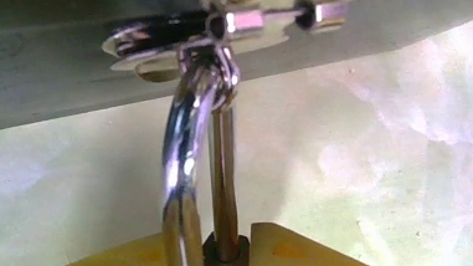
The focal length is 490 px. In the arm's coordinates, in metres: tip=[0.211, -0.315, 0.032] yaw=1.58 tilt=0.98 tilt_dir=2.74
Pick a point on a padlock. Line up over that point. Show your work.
Padlock: pixel (178, 208)
Spot straight below the gripper: (212, 223)
Error right in the picture ≈ -0.023 m
Error up in the picture ≈ -0.001 m
Picture right, in the arm's axes = (cos(yaw), sin(yaw)) = (cos(1.58), sin(1.58)) = (-0.009, 1.000)
Picture up, in the arm's axes = (-sin(yaw), cos(yaw)) = (-1.000, -0.009)
Move = error right × picture right + error up × picture up = -0.023 × (-0.009, 1.000) + (-0.001) × (-1.000, -0.009) = (0.001, -0.023) m
Target = tip + move = (0.211, -0.315) + (0.001, -0.023) = (0.212, -0.338) m
Distance to move = √(0.001² + (-0.023)²) = 0.023 m
Lined up to begin with (within 0.02 m)? 0.023 ≥ 0.02, so no
